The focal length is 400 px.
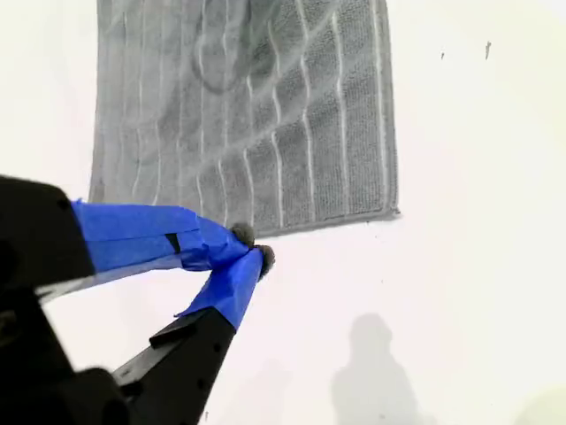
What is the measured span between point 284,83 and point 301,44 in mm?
29

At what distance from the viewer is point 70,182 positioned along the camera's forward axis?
409 millimetres

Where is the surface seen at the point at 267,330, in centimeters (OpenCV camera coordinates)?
(-1.3, 8.0, 27.1)

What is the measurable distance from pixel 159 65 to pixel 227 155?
12.5 centimetres

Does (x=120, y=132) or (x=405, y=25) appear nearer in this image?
(x=405, y=25)

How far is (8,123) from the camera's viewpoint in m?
0.475

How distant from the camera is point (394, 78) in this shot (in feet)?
0.811

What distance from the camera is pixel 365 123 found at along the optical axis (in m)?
0.252

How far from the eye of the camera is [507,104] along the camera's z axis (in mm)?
214

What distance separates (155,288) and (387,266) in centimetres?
18.4

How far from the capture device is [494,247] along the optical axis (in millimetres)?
209

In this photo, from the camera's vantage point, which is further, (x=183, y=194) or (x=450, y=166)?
(x=183, y=194)

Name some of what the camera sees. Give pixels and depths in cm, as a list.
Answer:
- towel [248, 116]: 30.1 cm

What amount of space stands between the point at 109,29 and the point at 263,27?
195 mm

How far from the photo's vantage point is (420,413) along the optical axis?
217 millimetres

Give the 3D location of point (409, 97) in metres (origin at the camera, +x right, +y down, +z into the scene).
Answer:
(0.074, -0.068, 0.241)

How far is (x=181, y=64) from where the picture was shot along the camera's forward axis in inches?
13.63
